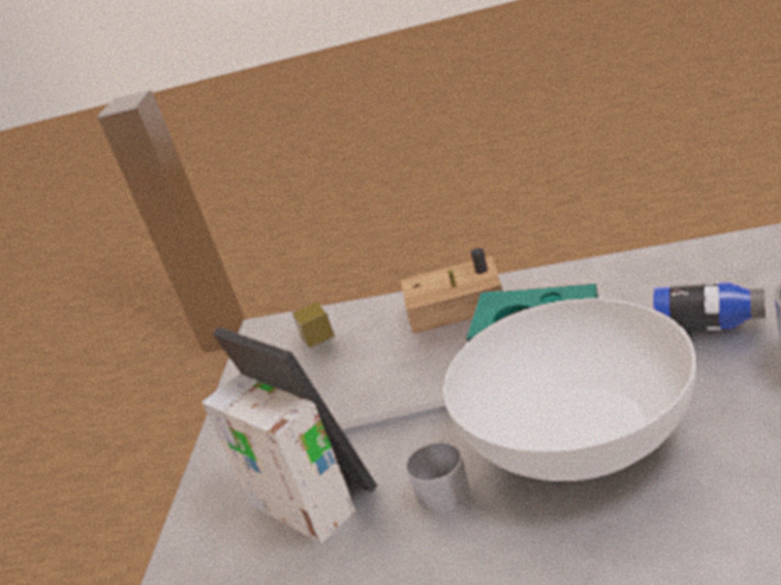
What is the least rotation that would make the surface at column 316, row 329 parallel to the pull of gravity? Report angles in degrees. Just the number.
1
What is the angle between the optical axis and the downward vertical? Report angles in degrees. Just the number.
61
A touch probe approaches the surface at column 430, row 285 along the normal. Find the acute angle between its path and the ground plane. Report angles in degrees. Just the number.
90
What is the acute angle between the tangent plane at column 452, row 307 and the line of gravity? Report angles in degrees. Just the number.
1
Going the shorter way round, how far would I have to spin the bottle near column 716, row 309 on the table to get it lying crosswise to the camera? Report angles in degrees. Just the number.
16
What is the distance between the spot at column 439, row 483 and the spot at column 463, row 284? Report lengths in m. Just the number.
0.330
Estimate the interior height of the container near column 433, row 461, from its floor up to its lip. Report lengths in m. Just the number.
0.036
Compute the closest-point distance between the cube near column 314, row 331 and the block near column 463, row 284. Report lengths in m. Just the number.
0.092
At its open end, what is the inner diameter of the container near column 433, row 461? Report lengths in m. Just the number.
0.049
